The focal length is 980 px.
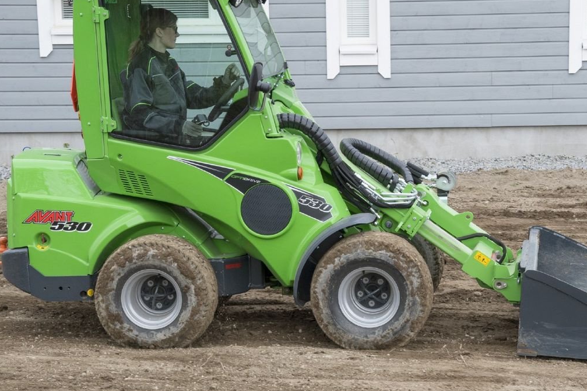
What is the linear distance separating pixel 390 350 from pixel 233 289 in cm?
112

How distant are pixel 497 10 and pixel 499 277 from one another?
7.46m

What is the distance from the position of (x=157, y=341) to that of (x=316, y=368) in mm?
1123

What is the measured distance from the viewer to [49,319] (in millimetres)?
7323

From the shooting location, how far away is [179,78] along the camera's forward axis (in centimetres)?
629

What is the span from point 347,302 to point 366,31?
7.53 m

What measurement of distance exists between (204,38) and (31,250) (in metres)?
1.78

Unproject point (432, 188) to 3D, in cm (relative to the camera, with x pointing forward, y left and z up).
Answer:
(692, -98, 5)

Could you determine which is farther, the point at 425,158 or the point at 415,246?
the point at 425,158

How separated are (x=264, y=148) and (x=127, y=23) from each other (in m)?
1.17

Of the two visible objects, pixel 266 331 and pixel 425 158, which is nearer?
pixel 266 331

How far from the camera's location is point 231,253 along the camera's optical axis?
660 centimetres

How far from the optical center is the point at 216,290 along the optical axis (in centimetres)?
637

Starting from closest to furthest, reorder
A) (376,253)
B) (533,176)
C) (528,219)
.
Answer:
(376,253) → (528,219) → (533,176)

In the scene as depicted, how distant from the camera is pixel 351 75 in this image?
1317cm

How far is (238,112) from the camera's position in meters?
6.29

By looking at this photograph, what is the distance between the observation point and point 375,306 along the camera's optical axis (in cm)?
634

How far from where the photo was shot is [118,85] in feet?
20.9

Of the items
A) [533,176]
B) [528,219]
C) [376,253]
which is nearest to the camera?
[376,253]

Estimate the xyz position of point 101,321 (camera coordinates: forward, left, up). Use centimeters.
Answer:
(638, 124, -81)

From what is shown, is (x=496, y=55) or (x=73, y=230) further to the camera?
(x=496, y=55)

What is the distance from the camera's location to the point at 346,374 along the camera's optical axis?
586 cm

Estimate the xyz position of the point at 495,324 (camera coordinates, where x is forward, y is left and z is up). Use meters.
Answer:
(6.94, -1.44, -0.92)
